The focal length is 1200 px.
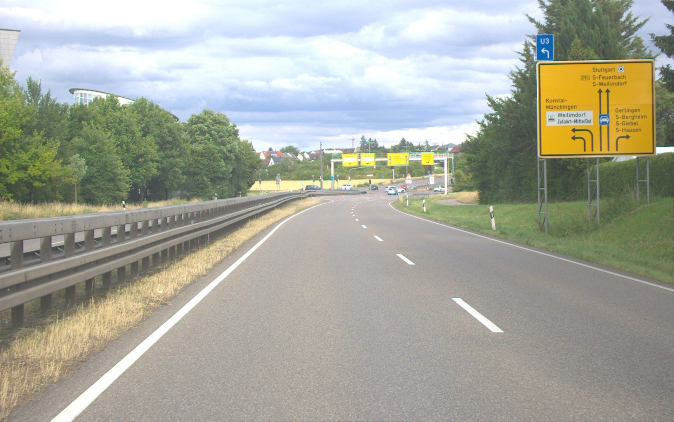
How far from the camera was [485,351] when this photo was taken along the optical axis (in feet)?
37.3

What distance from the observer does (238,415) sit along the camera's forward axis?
26.6 feet

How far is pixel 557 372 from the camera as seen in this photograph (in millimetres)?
10161

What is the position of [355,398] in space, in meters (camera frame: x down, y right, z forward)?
(1.39, 0.15, 8.77)

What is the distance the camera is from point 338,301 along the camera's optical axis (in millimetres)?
16412

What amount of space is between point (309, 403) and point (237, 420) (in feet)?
2.49

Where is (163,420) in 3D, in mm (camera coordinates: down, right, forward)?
(1406, -1134, 7970)

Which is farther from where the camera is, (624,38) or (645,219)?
(624,38)

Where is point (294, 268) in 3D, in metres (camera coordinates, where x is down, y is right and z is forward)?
(1.18, -0.77, 23.27)

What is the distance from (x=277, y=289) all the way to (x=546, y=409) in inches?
403

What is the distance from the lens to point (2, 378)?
361 inches

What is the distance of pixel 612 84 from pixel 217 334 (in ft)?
101

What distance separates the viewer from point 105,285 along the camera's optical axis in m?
16.6

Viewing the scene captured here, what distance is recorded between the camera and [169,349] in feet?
37.5

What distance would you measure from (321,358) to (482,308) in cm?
498

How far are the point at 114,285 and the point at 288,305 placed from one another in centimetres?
339

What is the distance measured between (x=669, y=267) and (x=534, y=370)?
1575 centimetres

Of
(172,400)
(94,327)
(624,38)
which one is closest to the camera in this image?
(172,400)

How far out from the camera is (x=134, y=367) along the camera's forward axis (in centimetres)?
1032

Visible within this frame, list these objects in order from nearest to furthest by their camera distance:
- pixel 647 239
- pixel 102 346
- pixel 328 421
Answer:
pixel 328 421
pixel 102 346
pixel 647 239

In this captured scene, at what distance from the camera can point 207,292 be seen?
1760 cm

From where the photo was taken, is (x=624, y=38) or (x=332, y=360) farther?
(x=624, y=38)

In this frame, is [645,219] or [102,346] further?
[645,219]
